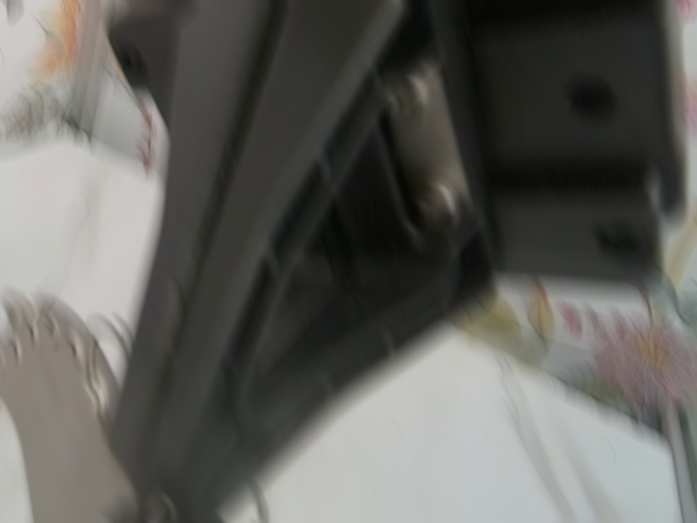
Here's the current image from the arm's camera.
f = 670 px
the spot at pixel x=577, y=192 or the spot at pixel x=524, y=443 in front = spot at pixel x=577, y=192
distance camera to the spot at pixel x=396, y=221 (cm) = 12.7
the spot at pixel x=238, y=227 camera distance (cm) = 9.4
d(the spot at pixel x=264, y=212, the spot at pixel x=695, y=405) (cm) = 77.9
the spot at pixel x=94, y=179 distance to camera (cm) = 72.6
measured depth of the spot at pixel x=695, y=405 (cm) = 79.1
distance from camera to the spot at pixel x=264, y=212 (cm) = 9.4
